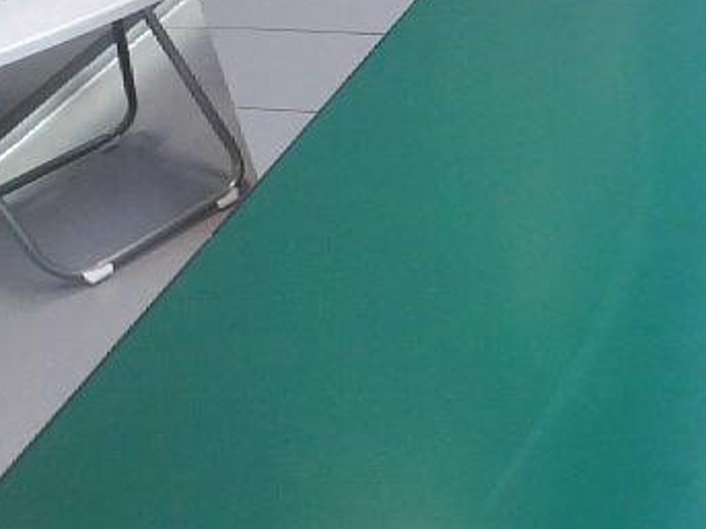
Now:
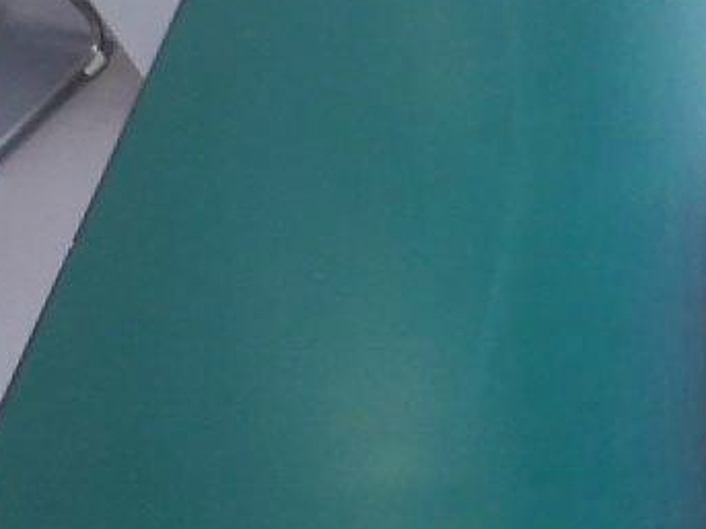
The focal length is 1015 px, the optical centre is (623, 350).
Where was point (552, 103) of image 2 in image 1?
[677, 184]
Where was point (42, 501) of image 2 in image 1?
[133, 430]
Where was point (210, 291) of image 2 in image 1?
[332, 285]
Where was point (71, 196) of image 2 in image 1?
hidden
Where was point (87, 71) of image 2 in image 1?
[219, 202]
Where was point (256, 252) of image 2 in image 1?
[381, 260]
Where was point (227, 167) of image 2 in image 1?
[369, 194]
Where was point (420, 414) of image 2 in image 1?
[512, 410]
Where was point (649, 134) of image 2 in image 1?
out of view
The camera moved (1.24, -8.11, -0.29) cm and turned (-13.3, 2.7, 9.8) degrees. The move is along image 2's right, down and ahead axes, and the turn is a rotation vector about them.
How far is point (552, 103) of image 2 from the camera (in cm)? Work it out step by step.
In image 1: (677, 184)
Lens distortion: small
With the camera's turn undone = (677, 184) rotated by (13.3, -2.7, -9.8) degrees = (579, -74)
Parallax in y = -74 - 103 = -177 px
Pixels from centre = -74 - 350 = -424 px
Depth = (focal length × move down - pixels from centre × move ahead) / parallax = (1015 × (-8.11) - (-424) × (-0.29)) / (-177) = (-8231.65 - 122.96) / (-177) = -8354.61 / (-177) = 47.2 cm
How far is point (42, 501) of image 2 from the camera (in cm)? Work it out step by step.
In image 1: (133, 430)
Lens distortion: too large to triangulate
Depth by eye ≈ 37.7 cm
